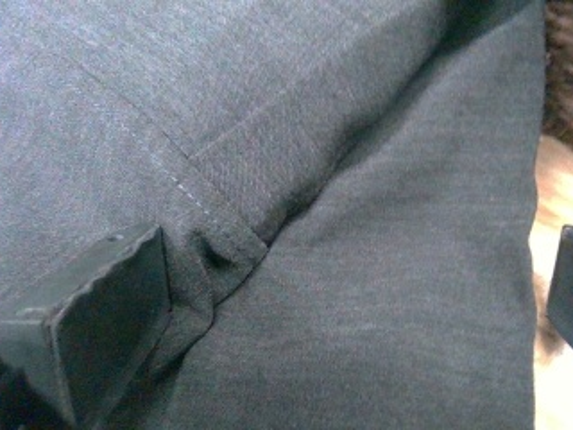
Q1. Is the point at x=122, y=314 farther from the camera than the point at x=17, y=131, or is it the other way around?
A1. The point at x=17, y=131.

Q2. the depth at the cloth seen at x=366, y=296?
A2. 3.2 inches.

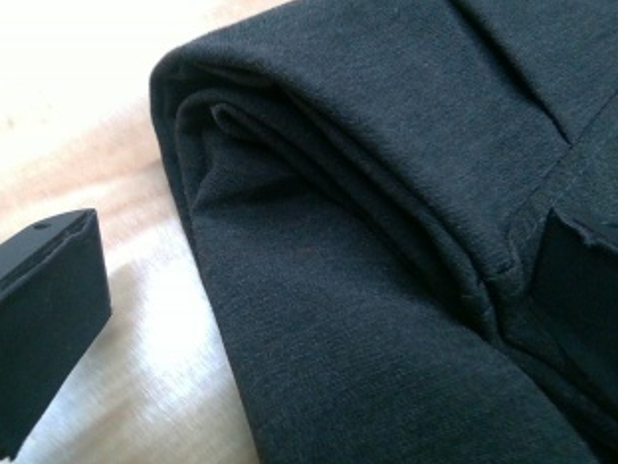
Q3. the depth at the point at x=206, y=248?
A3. 3.6 inches.

